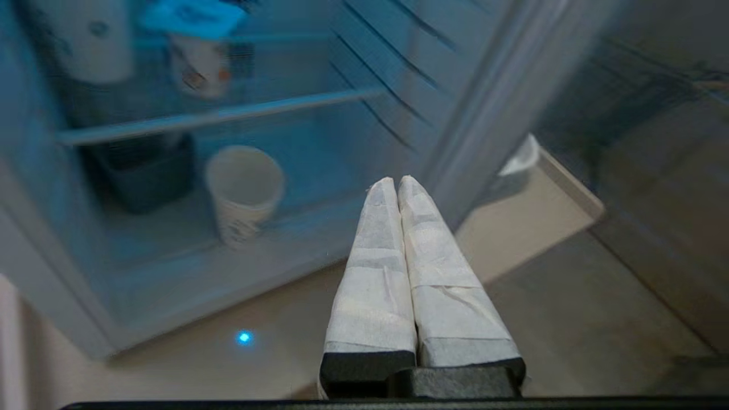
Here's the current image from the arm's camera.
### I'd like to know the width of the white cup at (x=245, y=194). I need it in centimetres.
7.0 cm

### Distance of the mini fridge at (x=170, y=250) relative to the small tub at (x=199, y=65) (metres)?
0.204 m

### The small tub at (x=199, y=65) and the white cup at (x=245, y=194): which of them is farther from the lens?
The white cup

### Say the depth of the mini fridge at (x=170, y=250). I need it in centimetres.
39.4 cm

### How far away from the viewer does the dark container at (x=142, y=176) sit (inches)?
14.4 in

